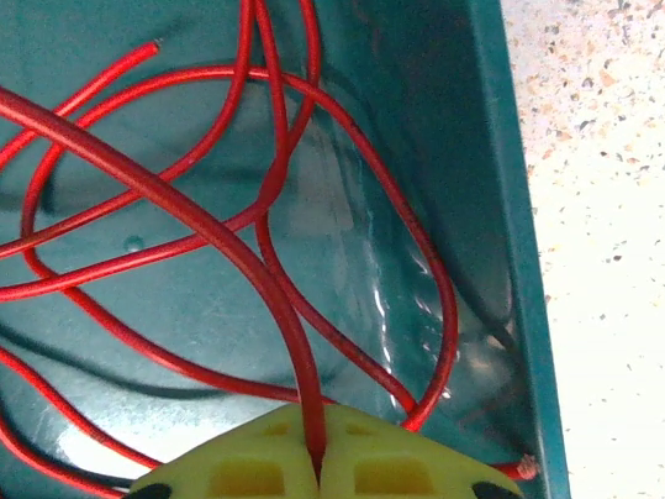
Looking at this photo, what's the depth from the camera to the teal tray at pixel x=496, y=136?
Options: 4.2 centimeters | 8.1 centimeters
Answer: 8.1 centimeters
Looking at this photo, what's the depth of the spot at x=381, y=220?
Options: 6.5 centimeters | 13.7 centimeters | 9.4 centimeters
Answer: 13.7 centimeters
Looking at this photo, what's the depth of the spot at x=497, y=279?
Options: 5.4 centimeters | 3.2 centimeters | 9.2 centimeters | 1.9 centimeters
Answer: 9.2 centimeters
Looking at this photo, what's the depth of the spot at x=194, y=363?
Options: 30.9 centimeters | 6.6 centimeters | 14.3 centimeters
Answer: 14.3 centimeters
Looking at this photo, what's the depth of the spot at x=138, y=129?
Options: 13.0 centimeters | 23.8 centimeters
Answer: 13.0 centimeters
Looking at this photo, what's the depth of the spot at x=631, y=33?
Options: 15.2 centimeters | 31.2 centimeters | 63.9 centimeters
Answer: 15.2 centimeters
